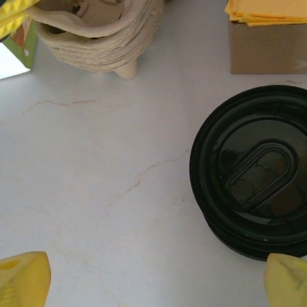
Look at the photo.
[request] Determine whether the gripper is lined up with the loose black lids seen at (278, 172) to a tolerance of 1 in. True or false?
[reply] False
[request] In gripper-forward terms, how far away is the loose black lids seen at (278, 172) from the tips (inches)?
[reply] 3.1 in
